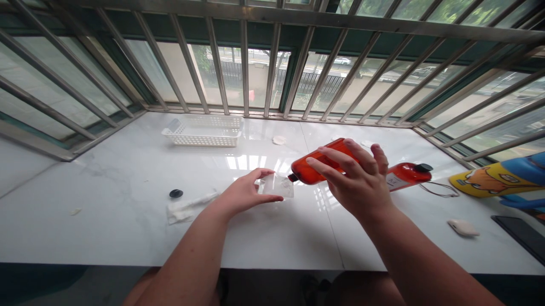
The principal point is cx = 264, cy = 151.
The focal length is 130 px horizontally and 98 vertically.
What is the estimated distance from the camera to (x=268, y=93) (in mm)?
565

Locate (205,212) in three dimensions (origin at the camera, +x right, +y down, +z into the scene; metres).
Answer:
(-0.112, 0.154, 0.250)

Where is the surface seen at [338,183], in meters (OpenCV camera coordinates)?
(0.114, 0.065, 0.201)

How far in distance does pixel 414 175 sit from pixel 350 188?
0.279m

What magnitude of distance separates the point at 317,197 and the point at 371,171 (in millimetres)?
219

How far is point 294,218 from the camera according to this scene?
335 mm

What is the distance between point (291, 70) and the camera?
1.745 ft

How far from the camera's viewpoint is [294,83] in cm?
51.7

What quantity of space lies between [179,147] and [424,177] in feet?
2.433

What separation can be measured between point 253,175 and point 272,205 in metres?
0.132

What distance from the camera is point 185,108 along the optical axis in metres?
0.640

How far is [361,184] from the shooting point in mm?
195

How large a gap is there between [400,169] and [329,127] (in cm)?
44.4

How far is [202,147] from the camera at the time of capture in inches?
19.80

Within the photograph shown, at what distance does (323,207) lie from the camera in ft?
1.163

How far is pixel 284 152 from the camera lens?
3.697ft

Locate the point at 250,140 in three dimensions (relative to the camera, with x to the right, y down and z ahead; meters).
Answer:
(-0.092, -0.093, 0.874)
